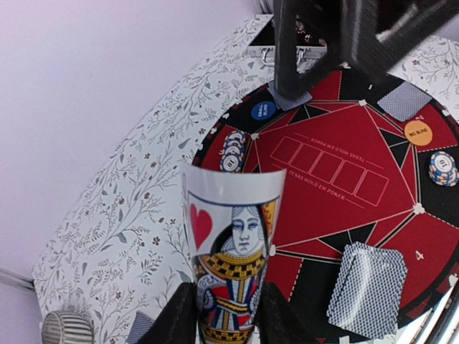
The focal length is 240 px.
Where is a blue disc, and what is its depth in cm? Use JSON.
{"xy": [263, 110], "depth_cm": 44.8}
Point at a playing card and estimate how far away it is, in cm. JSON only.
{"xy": [394, 103], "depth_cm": 33.5}
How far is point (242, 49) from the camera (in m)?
0.619
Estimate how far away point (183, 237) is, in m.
0.378
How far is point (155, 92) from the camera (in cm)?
63.3
